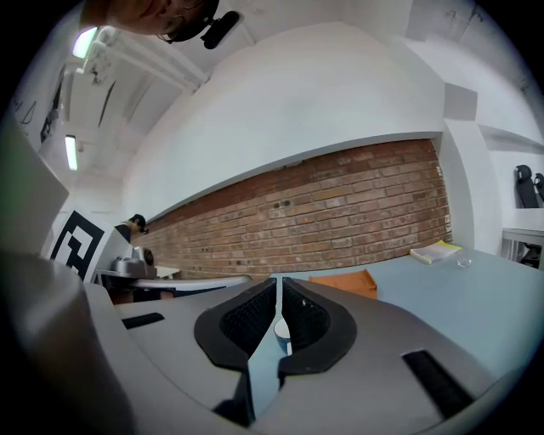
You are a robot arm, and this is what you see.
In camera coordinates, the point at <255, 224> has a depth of 86.0 cm.
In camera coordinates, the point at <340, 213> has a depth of 67.3 cm.
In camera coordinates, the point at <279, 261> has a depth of 80.3 cm.
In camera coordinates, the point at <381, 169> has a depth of 58.3 cm.
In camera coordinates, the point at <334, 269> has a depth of 67.1 cm.
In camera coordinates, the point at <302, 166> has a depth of 74.2 cm.
